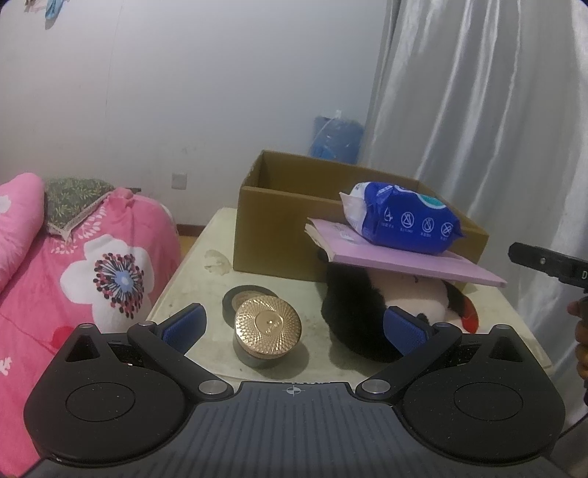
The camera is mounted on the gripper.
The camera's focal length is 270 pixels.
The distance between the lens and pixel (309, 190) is 0.550m.
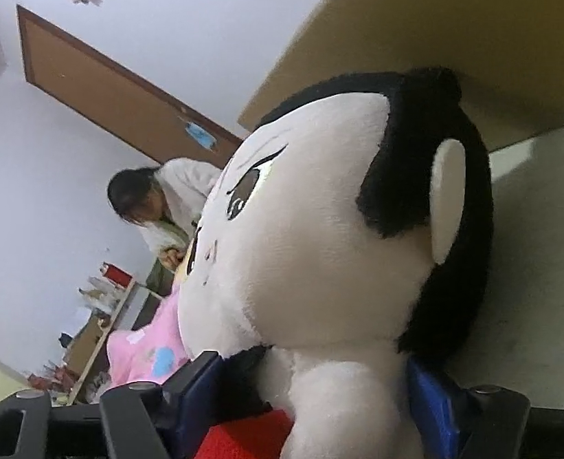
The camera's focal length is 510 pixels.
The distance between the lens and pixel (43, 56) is 2.549m.
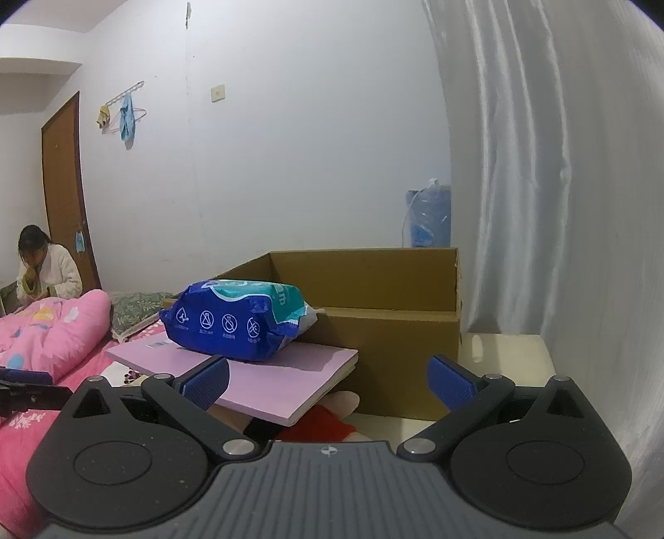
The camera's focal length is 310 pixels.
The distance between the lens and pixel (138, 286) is 1.813m.
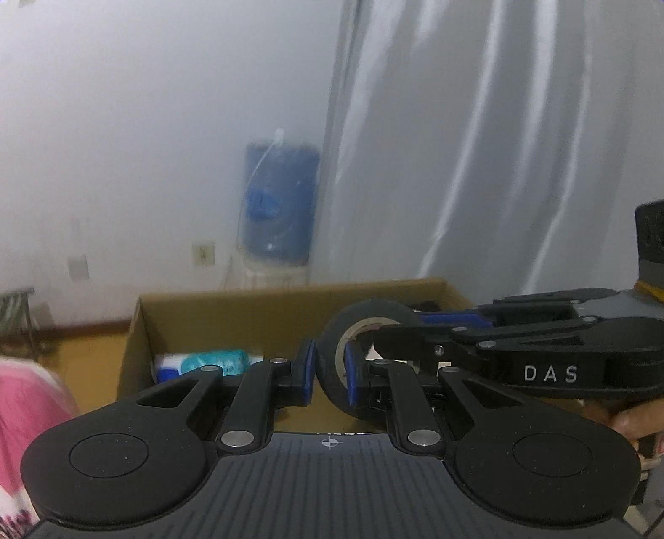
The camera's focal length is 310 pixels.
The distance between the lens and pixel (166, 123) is 0.752m.
